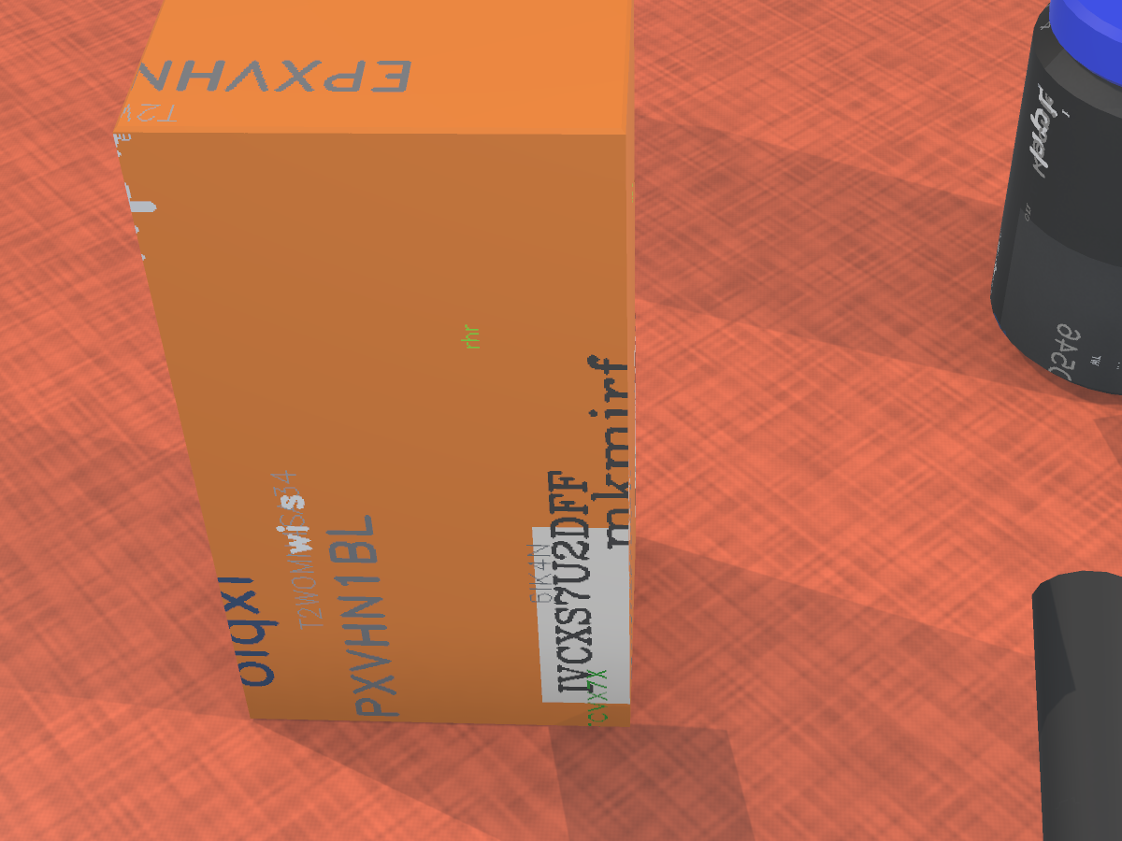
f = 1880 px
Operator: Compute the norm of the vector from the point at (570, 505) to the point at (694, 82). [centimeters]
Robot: ~29 cm
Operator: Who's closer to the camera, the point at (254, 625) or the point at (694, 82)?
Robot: The point at (254, 625)
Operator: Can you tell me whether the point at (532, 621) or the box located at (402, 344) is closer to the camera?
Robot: The box located at (402, 344)
